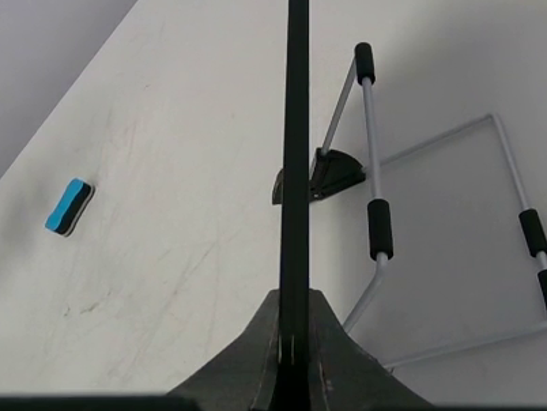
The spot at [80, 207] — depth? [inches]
26.4 in.
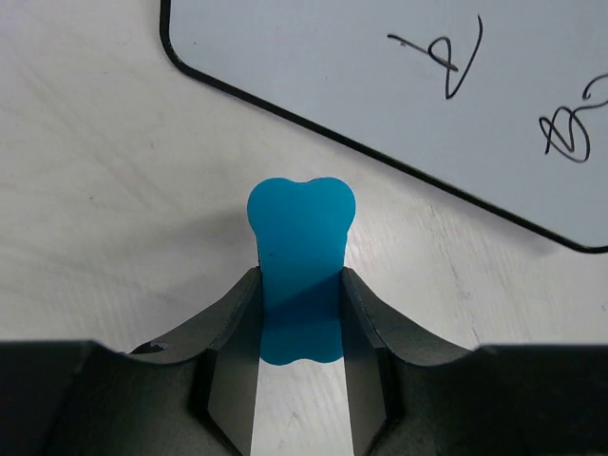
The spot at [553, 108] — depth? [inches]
10.9 in.
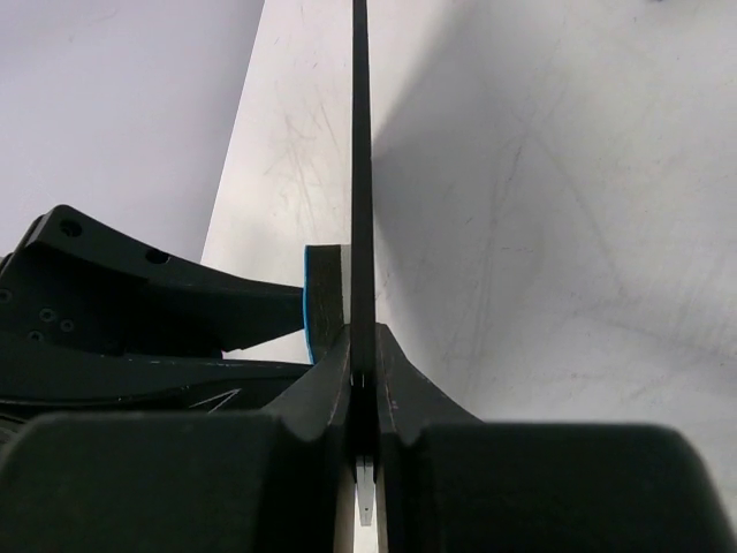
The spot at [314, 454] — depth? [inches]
1.7 in.
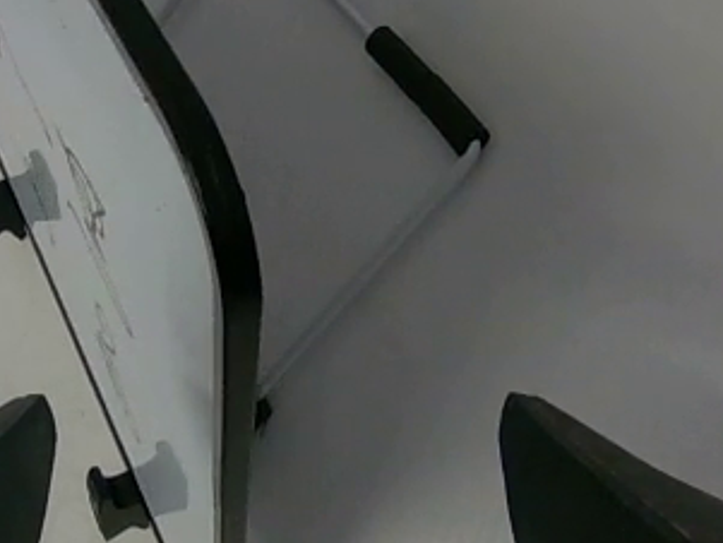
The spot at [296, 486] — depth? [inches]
11.6 in.
